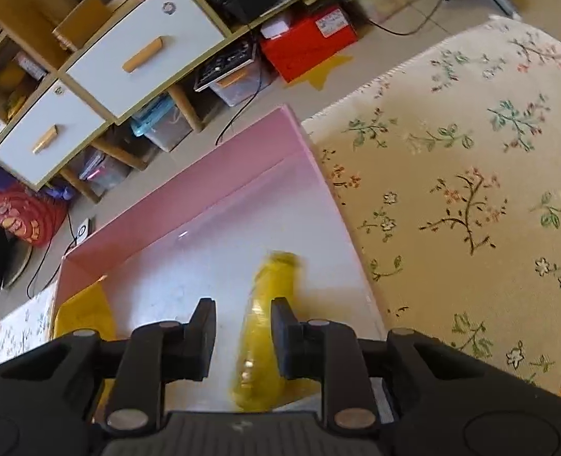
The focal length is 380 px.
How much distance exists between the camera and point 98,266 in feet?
1.12

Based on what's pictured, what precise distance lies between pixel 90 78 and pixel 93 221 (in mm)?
490

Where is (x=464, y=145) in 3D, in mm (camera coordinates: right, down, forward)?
(120, -52, 225)

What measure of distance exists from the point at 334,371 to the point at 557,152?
0.676 feet

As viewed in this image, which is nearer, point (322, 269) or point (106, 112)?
point (322, 269)

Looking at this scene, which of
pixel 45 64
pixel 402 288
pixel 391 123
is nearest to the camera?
pixel 402 288

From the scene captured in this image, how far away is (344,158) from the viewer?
0.28m

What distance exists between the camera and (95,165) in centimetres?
109.8

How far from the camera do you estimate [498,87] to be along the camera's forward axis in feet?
0.76

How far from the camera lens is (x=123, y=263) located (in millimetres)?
345

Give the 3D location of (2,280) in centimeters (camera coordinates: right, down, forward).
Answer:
(-120.3, 24.1, 134.9)

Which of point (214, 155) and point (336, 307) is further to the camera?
point (214, 155)

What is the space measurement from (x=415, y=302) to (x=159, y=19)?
2.800ft

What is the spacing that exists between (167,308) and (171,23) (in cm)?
75.7

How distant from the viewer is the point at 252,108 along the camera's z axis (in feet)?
3.26

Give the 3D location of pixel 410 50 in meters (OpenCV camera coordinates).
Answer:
(0.308, -0.403, 0.785)

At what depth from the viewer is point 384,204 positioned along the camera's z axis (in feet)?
0.78

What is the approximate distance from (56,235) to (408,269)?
1.39 meters

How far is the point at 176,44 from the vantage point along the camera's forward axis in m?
0.83

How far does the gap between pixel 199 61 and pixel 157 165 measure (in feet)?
1.20

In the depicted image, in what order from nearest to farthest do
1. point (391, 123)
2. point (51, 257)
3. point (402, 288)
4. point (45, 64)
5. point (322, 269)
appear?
point (402, 288) → point (322, 269) → point (391, 123) → point (45, 64) → point (51, 257)

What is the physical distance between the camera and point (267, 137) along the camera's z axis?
285 mm

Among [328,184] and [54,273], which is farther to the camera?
[54,273]
